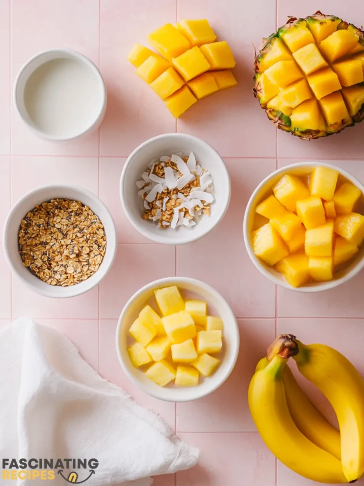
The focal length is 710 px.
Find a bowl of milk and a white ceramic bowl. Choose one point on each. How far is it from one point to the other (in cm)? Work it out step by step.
Bowl of milk: pixel (60, 95), depth ≈ 67.2 cm
White ceramic bowl: pixel (226, 339), depth ≈ 67.3 cm
Offset in the image plane ≈ 27.9 cm
Depth offset = 67.3 - 67.2 = 0.1 cm
Total distance = sqrt(offset in the image plane^2 + depth offset^2) = sqrt(27.9^2 + 0.1^2) = 27.9 cm
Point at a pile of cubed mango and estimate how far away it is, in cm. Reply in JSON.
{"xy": [184, 63], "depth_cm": 65.6}
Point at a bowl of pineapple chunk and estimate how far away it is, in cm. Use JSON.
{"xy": [177, 339], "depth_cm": 65.1}
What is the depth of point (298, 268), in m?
0.641
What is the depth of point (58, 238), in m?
0.678
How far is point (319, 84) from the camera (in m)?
0.619
